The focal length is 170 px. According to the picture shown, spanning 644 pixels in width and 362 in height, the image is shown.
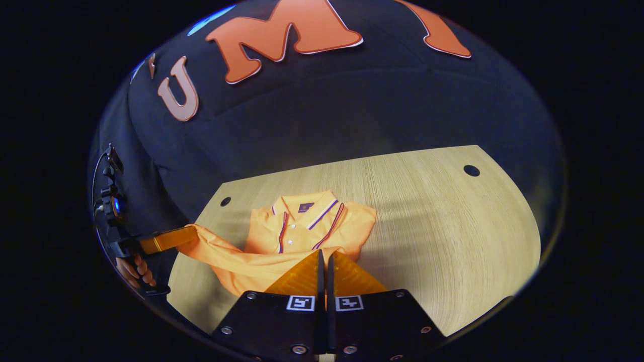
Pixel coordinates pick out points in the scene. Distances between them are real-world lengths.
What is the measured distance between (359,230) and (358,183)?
6.24 inches

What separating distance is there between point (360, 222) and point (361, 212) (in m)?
0.03

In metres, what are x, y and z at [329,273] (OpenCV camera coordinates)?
(0.005, 0.074, 0.102)

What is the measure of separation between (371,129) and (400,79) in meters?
0.18

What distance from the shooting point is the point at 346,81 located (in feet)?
0.95

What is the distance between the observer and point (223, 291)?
230 millimetres

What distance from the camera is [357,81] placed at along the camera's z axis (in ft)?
0.94

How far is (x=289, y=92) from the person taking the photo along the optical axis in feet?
1.06

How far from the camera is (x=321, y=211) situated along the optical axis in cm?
35.8

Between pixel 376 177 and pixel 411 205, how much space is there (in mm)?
130

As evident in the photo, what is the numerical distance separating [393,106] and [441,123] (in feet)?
0.55

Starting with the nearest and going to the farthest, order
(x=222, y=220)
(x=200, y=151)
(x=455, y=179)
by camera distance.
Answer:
1. (x=455, y=179)
2. (x=222, y=220)
3. (x=200, y=151)

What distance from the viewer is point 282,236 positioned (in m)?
0.32

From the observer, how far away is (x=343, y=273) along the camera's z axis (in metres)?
0.10

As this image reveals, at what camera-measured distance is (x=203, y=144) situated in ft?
1.54

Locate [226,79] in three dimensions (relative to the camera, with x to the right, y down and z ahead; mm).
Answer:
(-253, -314, 272)

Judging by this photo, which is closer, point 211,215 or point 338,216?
point 338,216

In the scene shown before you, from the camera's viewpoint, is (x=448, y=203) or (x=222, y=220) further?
(x=222, y=220)

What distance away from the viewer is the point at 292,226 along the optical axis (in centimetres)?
34.1

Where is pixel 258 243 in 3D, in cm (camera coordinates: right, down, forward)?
(-14.4, 14.7, 32.0)

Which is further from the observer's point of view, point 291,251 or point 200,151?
point 200,151

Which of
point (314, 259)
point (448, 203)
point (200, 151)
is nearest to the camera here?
point (314, 259)

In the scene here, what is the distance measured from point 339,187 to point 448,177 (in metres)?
0.29
